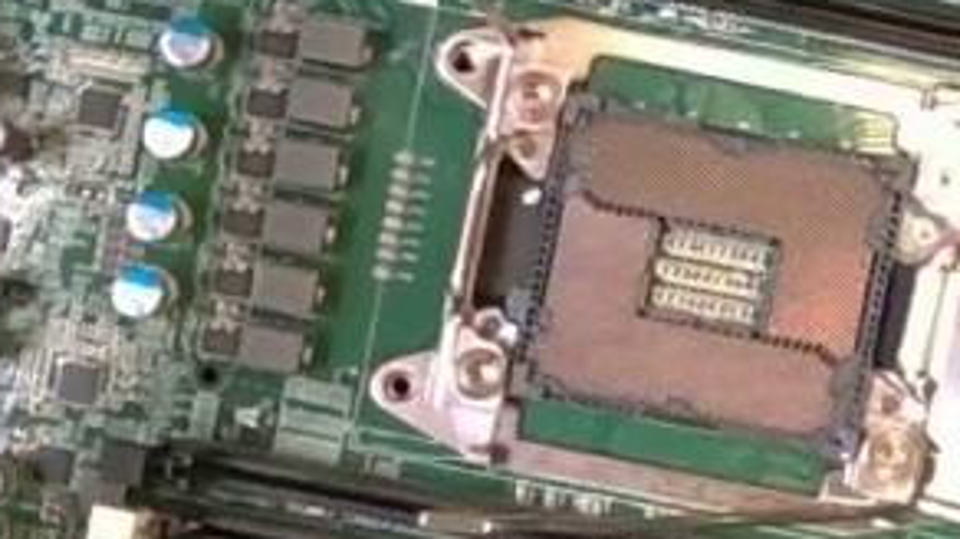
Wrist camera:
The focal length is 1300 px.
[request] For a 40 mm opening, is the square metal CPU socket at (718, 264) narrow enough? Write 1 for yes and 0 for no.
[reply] 0
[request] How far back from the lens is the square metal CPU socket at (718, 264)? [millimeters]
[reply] About 220 mm.
